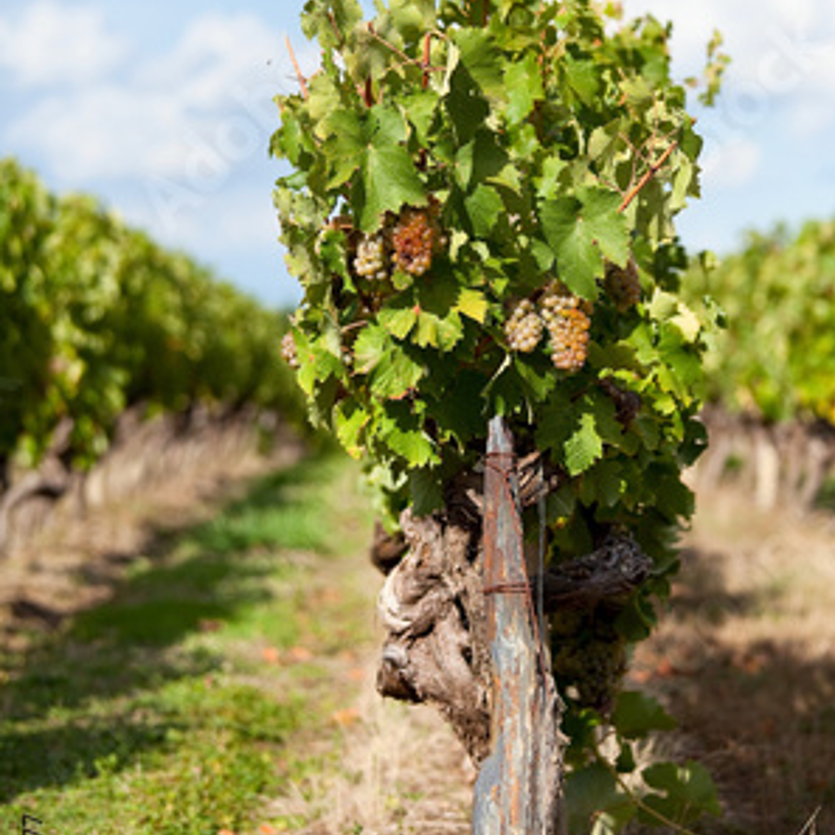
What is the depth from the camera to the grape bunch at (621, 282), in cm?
454.3
